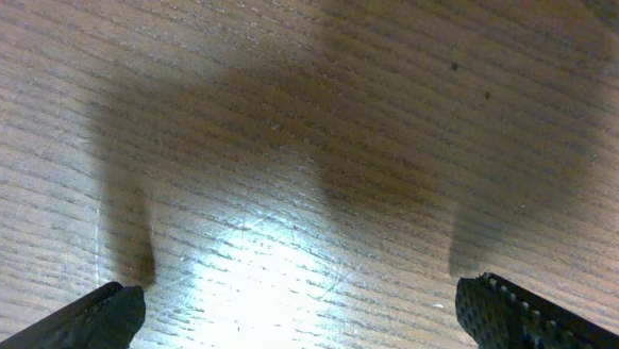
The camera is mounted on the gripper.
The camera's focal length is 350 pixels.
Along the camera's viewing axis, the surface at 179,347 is 107 millimeters out.
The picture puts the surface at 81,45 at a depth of 80 millimeters.
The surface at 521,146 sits 97 millimeters from the camera.
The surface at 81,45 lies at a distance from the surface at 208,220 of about 54 millimeters.
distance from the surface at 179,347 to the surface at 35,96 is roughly 82 millimeters
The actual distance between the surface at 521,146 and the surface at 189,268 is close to 100 millimeters.
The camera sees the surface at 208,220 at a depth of 96 millimeters.
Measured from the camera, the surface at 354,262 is 103 millimeters away.
